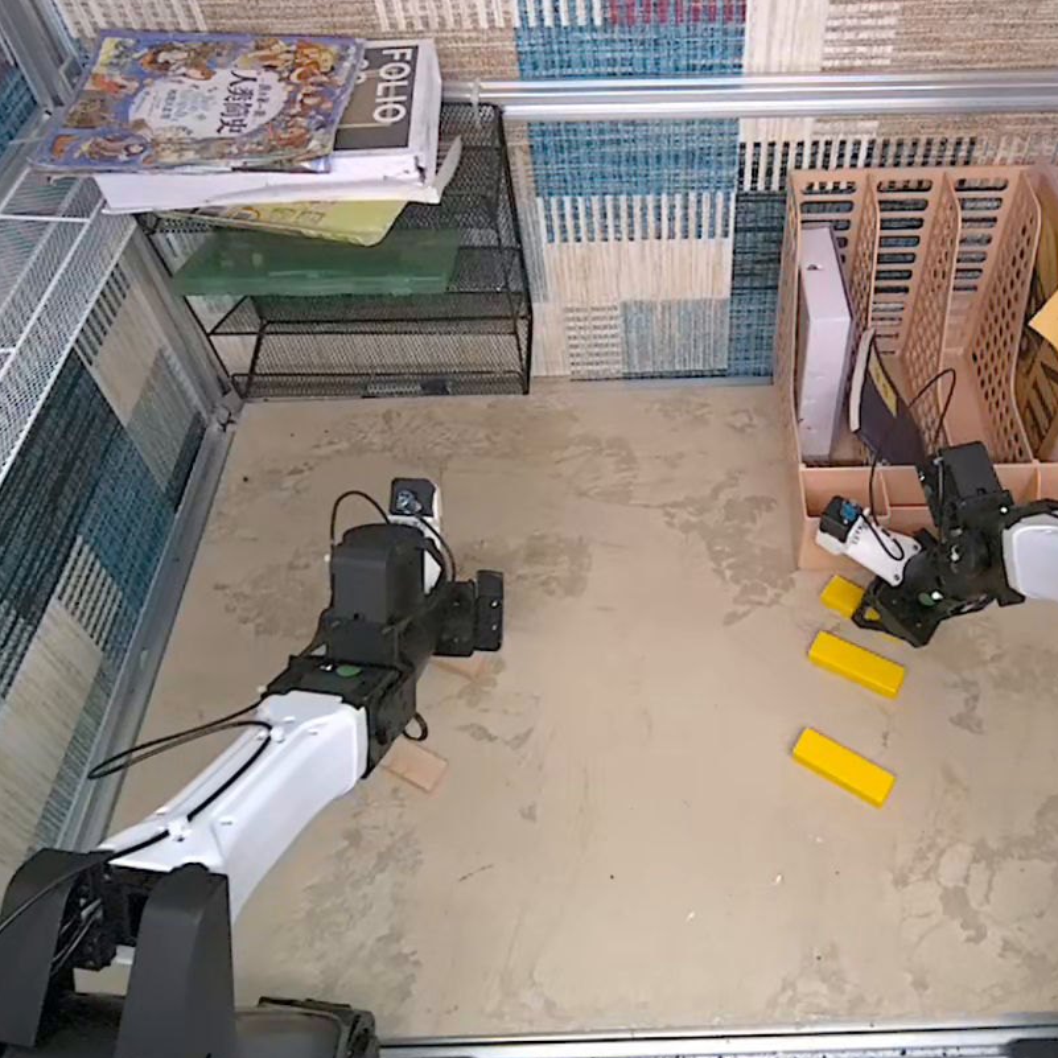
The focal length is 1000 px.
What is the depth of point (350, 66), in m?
0.87
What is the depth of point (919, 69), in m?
0.96
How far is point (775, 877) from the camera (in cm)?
86.0
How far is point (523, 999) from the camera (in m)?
0.80
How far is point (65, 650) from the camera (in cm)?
95.1
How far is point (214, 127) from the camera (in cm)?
80.7
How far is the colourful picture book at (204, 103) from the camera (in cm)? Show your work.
Endpoints: (58, 103), (349, 103)
Real size ≈ 23.8 cm
Size in pixels = 349 - 58 = 291 px
Depth = focal length * real size / size in pixels = 1000 * 23.8 / 291 = 81.8 cm
